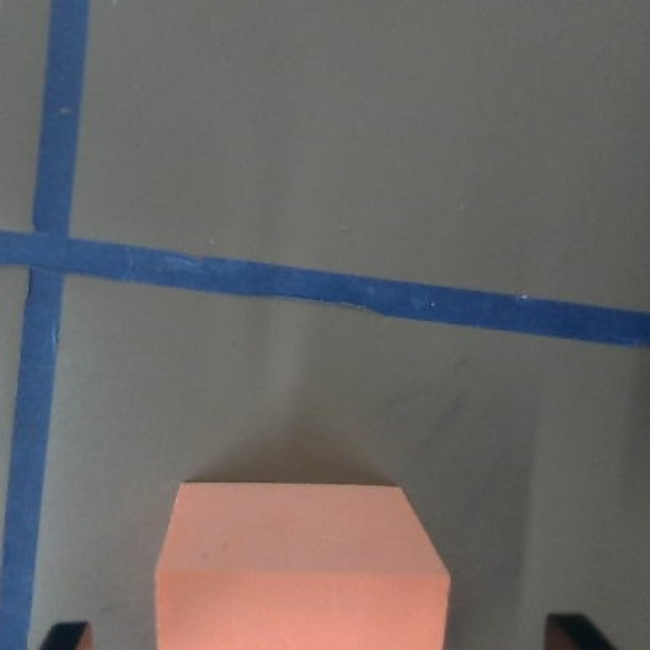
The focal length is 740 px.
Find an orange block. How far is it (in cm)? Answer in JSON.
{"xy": [304, 593], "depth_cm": 15.3}
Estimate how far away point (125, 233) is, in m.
0.201
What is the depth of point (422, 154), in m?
0.197
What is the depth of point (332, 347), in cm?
20.4
